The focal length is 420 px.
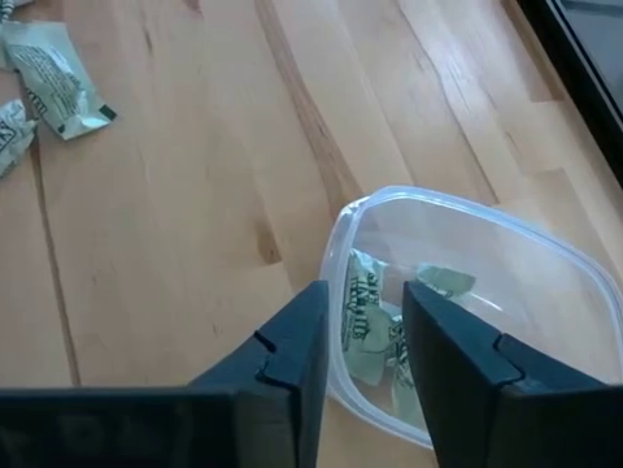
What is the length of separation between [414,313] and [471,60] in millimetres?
261

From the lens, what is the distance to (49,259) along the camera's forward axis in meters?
0.16

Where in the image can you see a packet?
[367,319]

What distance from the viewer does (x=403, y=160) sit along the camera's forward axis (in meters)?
0.24

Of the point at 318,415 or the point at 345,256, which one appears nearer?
the point at 318,415

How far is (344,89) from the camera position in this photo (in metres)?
0.24

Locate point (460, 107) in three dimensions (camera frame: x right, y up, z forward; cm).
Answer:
(9.8, 8.3, 27.1)

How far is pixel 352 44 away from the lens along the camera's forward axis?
0.26 meters

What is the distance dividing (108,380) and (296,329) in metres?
0.11

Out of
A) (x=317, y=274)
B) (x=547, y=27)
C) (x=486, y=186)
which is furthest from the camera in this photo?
(x=547, y=27)

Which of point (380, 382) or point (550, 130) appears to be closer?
point (380, 382)

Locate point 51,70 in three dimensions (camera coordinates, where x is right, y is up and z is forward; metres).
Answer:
(-0.108, 0.068, 0.180)

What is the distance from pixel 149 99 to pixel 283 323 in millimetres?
159

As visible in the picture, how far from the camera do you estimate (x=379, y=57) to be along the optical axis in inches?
10.35

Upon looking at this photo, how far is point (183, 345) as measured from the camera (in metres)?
0.17

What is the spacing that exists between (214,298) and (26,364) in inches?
2.61

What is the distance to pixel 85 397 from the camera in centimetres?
3.5

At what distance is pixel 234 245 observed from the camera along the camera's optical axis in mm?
187

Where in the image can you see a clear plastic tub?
(597, 306)
